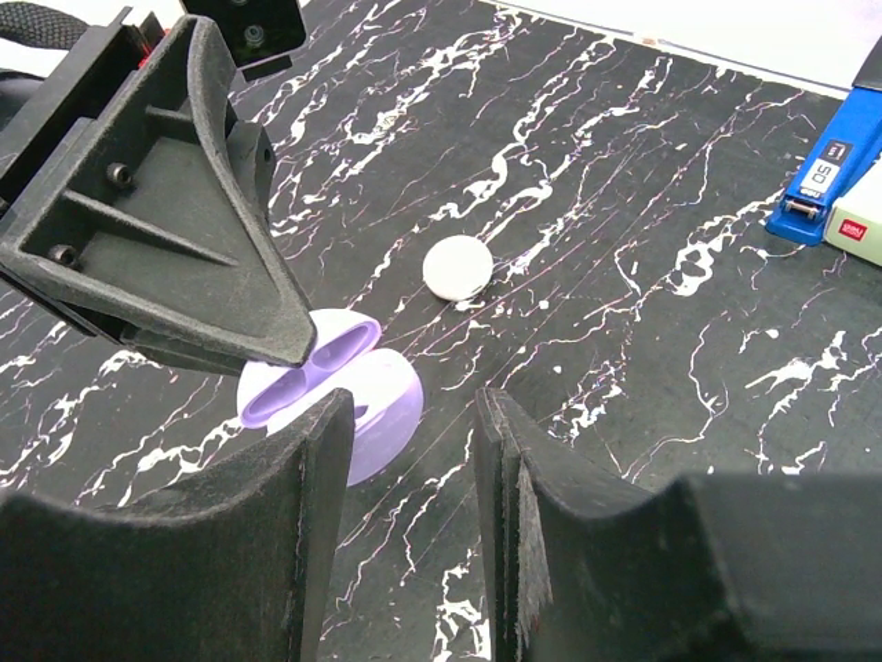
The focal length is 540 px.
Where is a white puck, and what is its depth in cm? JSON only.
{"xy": [458, 265], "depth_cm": 38.2}
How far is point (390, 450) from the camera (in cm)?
16.5
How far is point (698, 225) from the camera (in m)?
0.36
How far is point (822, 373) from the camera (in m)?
0.30
